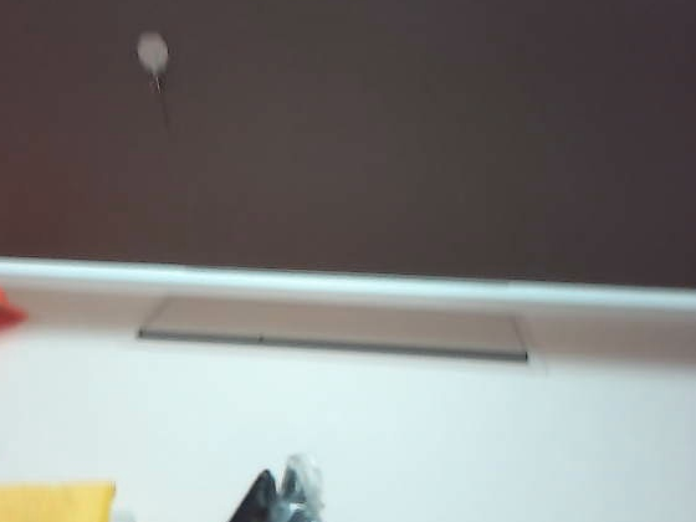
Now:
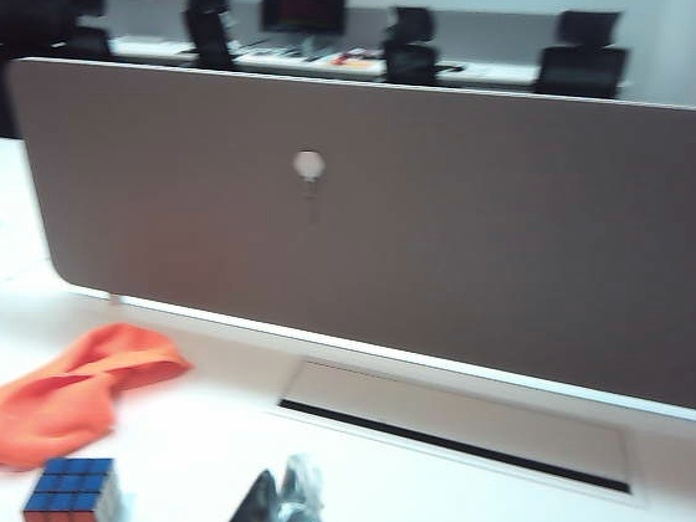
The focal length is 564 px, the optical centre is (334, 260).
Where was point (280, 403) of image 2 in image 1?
[139, 336]
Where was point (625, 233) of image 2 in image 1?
[492, 99]
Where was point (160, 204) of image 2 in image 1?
out of view
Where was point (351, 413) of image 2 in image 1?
[224, 334]
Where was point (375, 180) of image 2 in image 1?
[229, 67]
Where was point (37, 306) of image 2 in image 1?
out of view
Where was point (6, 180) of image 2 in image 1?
out of view
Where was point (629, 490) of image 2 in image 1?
[527, 359]
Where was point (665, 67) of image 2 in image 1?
hidden
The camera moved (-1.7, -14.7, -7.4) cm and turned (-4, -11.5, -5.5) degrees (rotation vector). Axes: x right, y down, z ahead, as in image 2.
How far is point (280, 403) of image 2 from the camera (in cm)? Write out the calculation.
Same point in image 1: (139, 336)
Lens distortion: small
With the camera's turn undone = (139, 336) rotated by (4, 11.5, 5.5) degrees = (256, 281)
Parallax in y = 281 − 403 = -122 px
Pixels from centre = 281 − 260 = 21 px
Depth = (focal length × move down − pixels from centre × move ahead) / parallax = (564 × (-14.7) − 21 × (-7.4)) / (-122) = (-8290.8 − (-155.4)) / (-122) = -8135.4 / (-122) = 66.7 cm
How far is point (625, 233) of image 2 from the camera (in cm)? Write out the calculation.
Same point in image 1: (492, 99)
Lens distortion: small
With the camera's turn undone = (492, 99) rotated by (4, 11.5, 5.5) degrees = (648, 63)
Parallax in y = 63 − 233 = -170 px
Pixels from centre = 63 − 260 = -197 px
Depth = (focal length × move down − pixels from centre × move ahead) / parallax = (564 × (-14.7) − (-197) × (-7.4)) / (-170) = (-8290.8 − 1457.8) / (-170) = -9748.6 / (-170) = 57.3 cm
